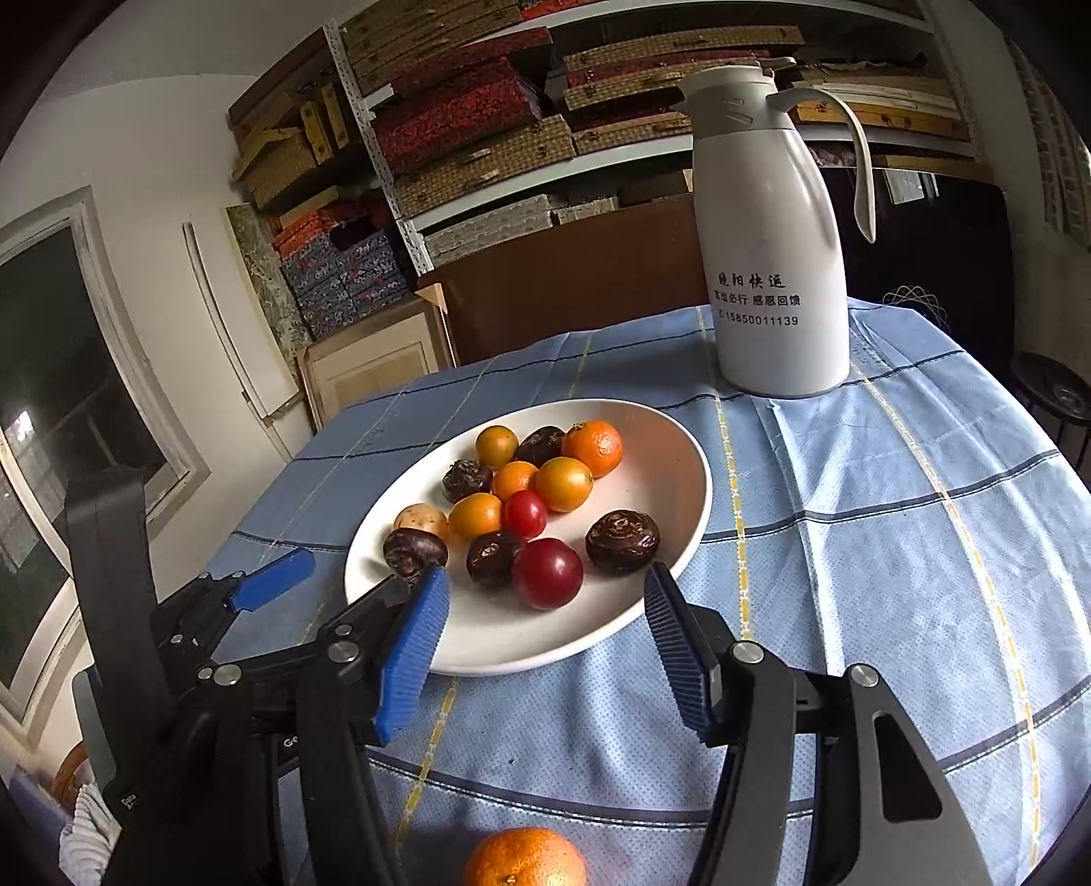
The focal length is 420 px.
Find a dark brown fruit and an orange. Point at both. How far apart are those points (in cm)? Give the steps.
Dark brown fruit: pixel (622, 540), depth ≈ 22.4 cm
Orange: pixel (562, 481), depth ≈ 27.7 cm
Gap in the image plane ≈ 4.3 cm
Depth gap = 27.7 - 22.4 = 5.3 cm
Distance = sqrt(gap in the image plane^2 + depth gap^2) = sqrt(4.3^2 + 5.3^2) = 6.8 cm
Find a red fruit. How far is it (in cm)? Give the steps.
Pixel: (547, 573)
Opposite edges: (526, 602), (568, 545)
Apparent span = sqrt((568 - 526)^2 + (602 - 545)^2) = 71 px
True span ≈ 3.8 cm
Distance = focal length * true span / apparent span = 420 * 3.8 / 71 = 22.5 cm
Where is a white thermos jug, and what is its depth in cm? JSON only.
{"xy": [770, 247], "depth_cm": 26.4}
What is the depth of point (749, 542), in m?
0.228
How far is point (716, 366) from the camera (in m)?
0.411
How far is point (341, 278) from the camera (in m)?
1.277
